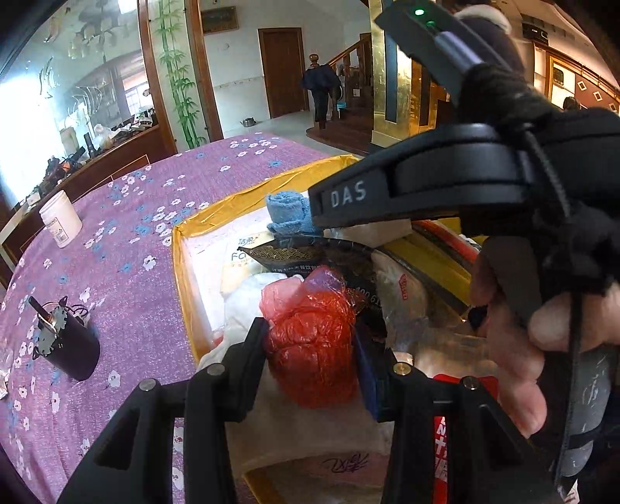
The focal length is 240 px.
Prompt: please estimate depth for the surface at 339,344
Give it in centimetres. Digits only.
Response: 9.7

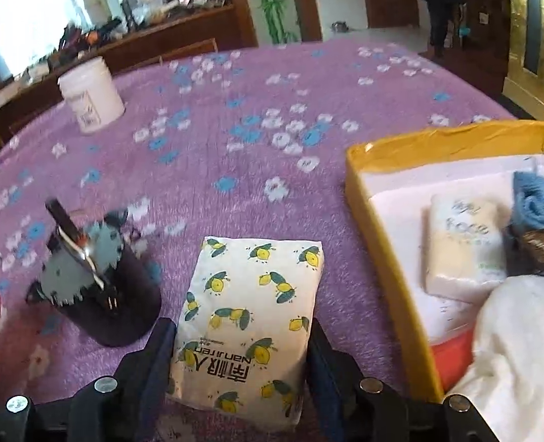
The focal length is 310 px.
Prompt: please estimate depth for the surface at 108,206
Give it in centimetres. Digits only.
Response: 26.6

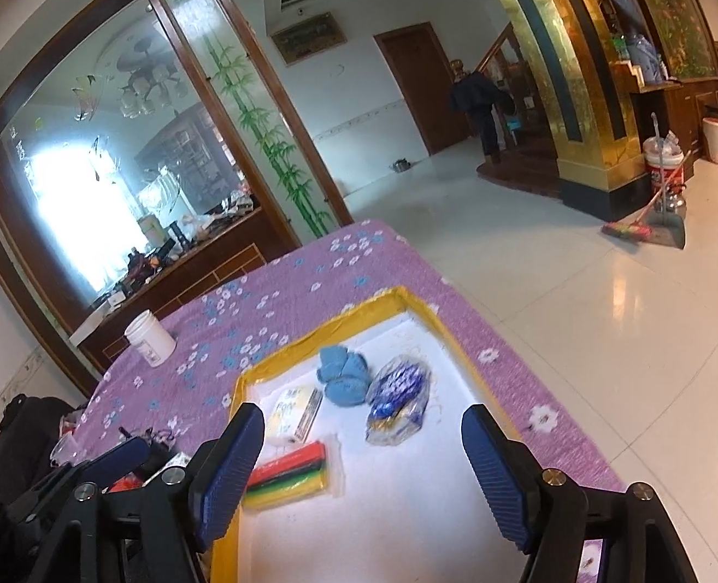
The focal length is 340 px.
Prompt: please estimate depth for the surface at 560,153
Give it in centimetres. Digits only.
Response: 171.9

